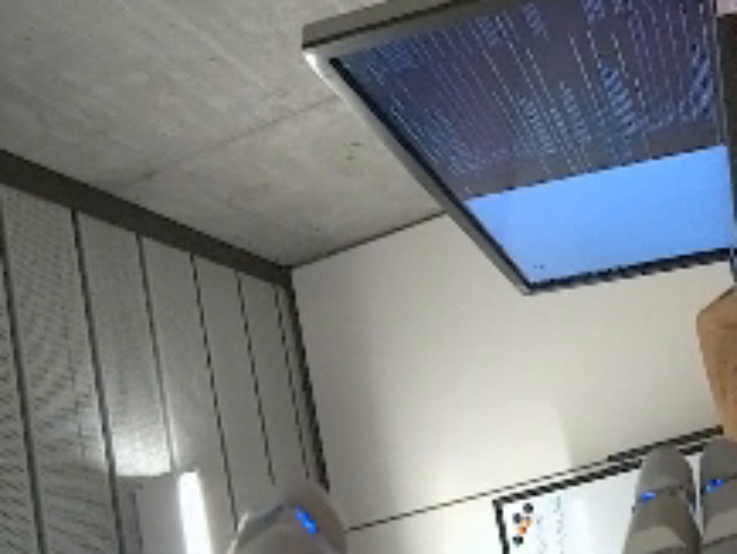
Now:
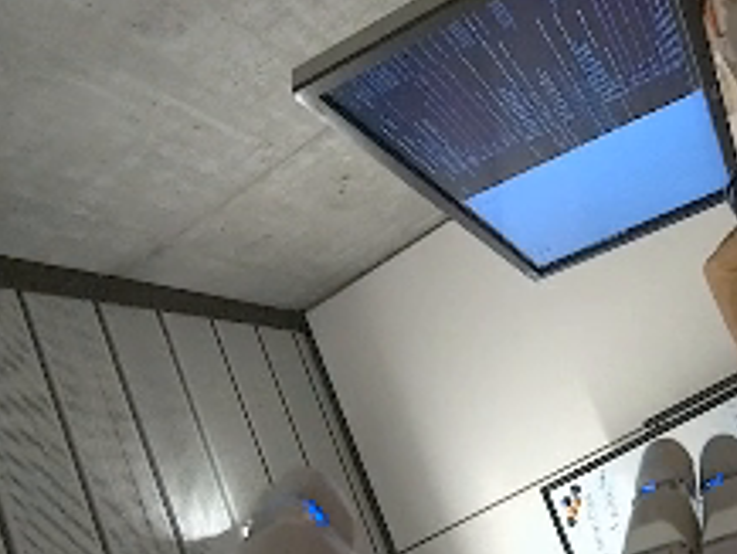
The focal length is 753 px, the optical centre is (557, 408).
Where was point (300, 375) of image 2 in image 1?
[273, 332]
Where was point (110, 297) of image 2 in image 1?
[91, 210]
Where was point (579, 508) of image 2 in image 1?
[528, 527]
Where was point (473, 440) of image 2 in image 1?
[436, 436]
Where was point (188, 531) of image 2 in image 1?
[123, 467]
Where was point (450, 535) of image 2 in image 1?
[395, 525]
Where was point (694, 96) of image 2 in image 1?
[716, 150]
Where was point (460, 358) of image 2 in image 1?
[438, 351]
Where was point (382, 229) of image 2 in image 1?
[384, 204]
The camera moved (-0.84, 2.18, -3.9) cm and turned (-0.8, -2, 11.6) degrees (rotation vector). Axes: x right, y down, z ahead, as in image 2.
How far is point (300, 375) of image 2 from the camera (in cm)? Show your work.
Same point in image 1: (273, 332)
Lens distortion: small
With the camera's turn undone = (273, 332) rotated by (0.8, 2, -11.6) degrees = (292, 378)
Parallax in x = 292 - 300 = -8 px, too small to triangulate
Depth: about 253.3 cm
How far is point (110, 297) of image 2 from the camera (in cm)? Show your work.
Same point in image 1: (91, 210)
Lens distortion: small, but non-square pixels can throw off triangulation
Depth: about 195.0 cm
